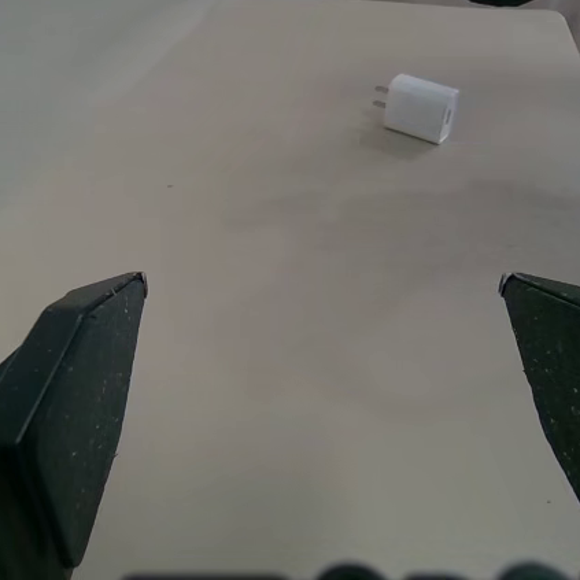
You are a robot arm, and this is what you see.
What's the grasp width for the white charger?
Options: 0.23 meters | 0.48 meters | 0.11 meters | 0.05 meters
0.05 meters
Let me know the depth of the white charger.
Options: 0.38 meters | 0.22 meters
0.38 meters
